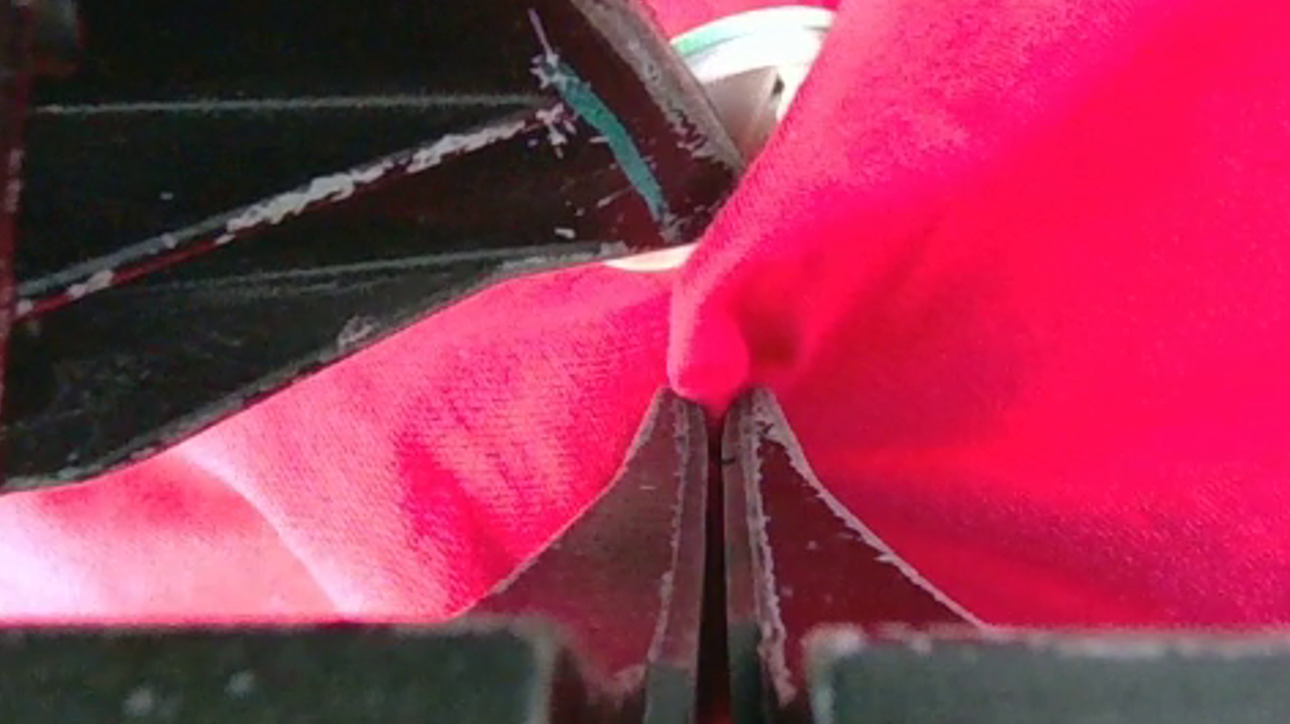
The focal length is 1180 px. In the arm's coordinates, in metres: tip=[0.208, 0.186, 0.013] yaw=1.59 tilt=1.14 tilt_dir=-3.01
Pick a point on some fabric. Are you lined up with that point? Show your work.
Fabric: at (1288, 271)
Spot straight below the gripper: (719, 410)
Offset right in the picture ≈ 0.067 m
Offset up in the picture ≈ 0.014 m
Picture right, in the arm's axes = (cos(yaw), sin(yaw)) = (cos(1.59), sin(1.59)) = (-0.019, 1.000)
Picture up, in the arm's axes = (-sin(yaw), cos(yaw)) = (-1.000, -0.019)
Move = offset right × picture right + offset up × picture up = 0.067 × (-0.019, 1.000) + 0.014 × (-1.000, -0.019) = (-0.015, 0.067) m
New position = tip + move = (0.208, 0.186) + (-0.015, 0.067) = (0.193, 0.253) m
Distance to move = √((-0.015)² + 0.067²) = 0.069 m
Lined up (within 0.02 m)? 0.069 ≥ 0.02, so no
